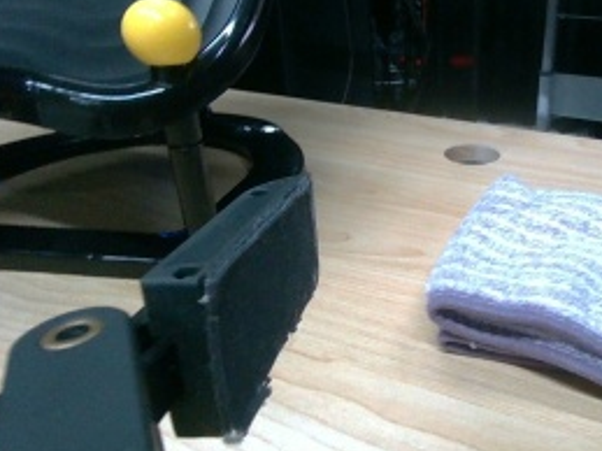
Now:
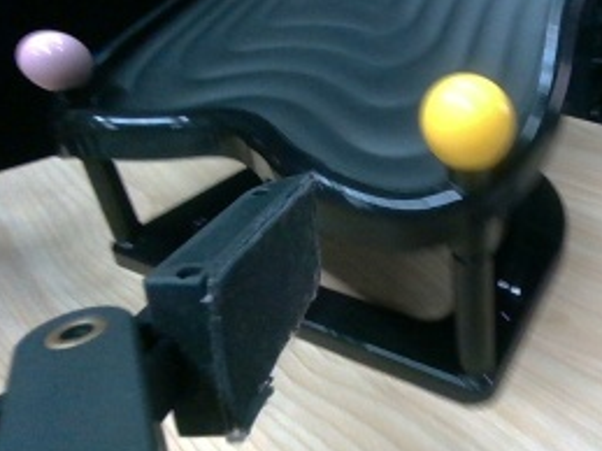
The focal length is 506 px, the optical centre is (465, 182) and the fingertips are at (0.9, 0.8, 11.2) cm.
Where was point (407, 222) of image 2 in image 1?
[120, 111]
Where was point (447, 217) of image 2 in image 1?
[155, 105]
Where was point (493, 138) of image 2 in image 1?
[181, 40]
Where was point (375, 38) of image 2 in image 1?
out of view
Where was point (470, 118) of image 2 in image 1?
[159, 24]
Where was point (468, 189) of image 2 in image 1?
[170, 83]
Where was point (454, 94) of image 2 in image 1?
[146, 8]
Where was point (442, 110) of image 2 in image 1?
[136, 19]
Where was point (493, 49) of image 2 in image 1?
[200, 2]
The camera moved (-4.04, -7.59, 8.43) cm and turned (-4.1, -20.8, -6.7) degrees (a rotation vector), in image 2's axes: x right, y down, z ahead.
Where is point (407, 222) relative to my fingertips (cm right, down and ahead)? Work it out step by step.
Match in image 1: (120, 111)
Lens distortion: small
Without the rotation = (120, 111) rotated by (4.1, 20.8, 6.7) degrees = (351, 62)
Parallax in y = 62 - 222 = -160 px
Pixels from centre = 62 - 182 = -120 px
Depth = (focal length * move down - pixels from centre * move ahead) / parallax = (506 * (-7.59) - (-120) * 8.43) / (-160) = (-3840.54 - (-1011.6)) / (-160) = -2828.94 / (-160) = 17.7 cm
Right of the camera = (x - centre x) * depth / focal length = (407 - 465) * 17.7 / 506 = -2.0 cm
Down from the camera = (y - centre y) * depth / focal length = (222 - 182) * 17.7 / 506 = 1.4 cm
Offset = (right, down, depth) - fingertips = (-2.0, 1.4, 17.7) - (0.9, 0.8, 11.2) = (-2.9, 0.6, 6.5) cm
Between the fingers? no
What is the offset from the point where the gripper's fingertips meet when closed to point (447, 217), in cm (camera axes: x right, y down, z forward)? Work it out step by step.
Match in image 1: (155, 105)
Lens distortion: small
Without the rotation = (155, 105) rotated by (4.1, 20.8, 6.7) degrees = (378, 58)
Parallax in y = 58 - 217 = -159 px
Pixels from centre = 58 - 182 = -124 px
Depth = (focal length * move down - pixels from centre * move ahead) / parallax = (506 * (-7.59) - (-124) * 8.43) / (-159) = (-3840.54 - (-1045.32)) / (-159) = -2795.22 / (-159) = 17.6 cm
Right of the camera = (x - centre x) * depth / focal length = (447 - 465) * 17.6 / 506 = -0.6 cm
Down from the camera = (y - centre y) * depth / focal length = (217 - 182) * 17.6 / 506 = 1.2 cm
Offset = (right, down, depth) - fingertips = (-0.6, 1.2, 17.6) - (0.9, 0.8, 11.2) = (-1.5, 0.4, 6.4) cm
Between the fingers? no
